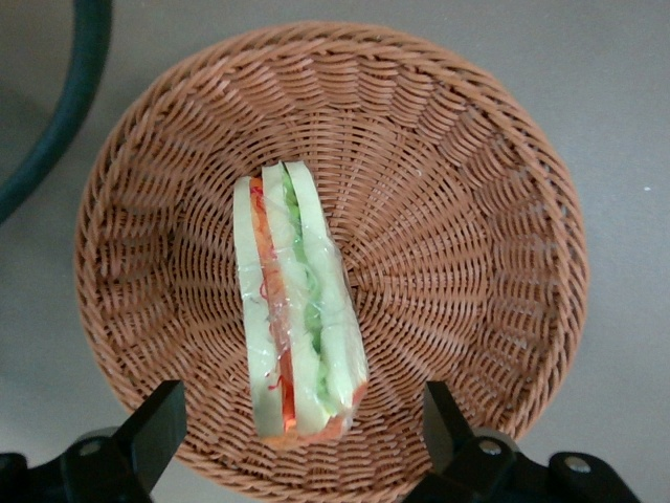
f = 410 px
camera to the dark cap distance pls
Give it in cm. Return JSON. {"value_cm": null}
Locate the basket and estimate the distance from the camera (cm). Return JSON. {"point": [450, 211], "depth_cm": 25.5}
